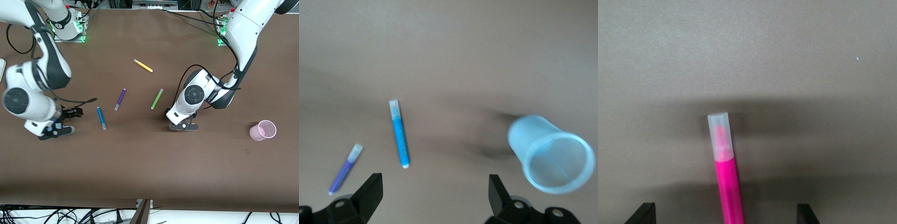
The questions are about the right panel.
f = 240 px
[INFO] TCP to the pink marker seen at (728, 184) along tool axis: 1 in.
